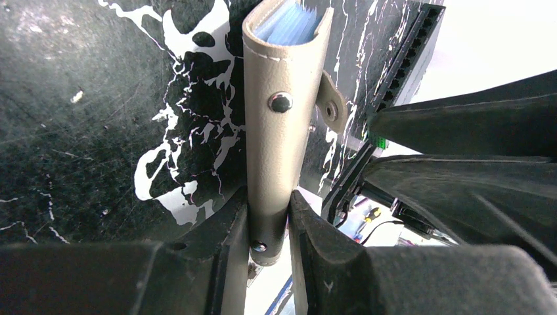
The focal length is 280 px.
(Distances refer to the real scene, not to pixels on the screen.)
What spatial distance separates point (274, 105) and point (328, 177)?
9.31 inches

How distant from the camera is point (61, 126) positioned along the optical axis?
2.73 inches

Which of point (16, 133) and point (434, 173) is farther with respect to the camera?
point (434, 173)

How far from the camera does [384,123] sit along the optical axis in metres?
0.130

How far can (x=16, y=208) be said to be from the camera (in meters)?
0.068

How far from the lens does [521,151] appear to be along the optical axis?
121 mm

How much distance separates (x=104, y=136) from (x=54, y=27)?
0.096ft

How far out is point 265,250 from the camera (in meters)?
0.136

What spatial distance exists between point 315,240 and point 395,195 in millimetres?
58

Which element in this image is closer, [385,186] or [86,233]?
[86,233]

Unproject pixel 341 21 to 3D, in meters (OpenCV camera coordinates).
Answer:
(0.042, -0.086, 0.175)

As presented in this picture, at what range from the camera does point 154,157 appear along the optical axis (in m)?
0.098

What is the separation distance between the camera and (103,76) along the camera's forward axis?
0.073 meters

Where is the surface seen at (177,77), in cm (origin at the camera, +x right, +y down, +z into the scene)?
(-3.1, -2.7, 9.2)

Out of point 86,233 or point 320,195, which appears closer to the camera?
point 86,233

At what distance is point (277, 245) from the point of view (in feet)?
0.448

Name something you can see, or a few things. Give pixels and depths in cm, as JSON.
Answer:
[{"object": "grey-brown card holder", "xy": [278, 131], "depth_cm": 8.7}]

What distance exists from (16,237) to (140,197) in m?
0.035
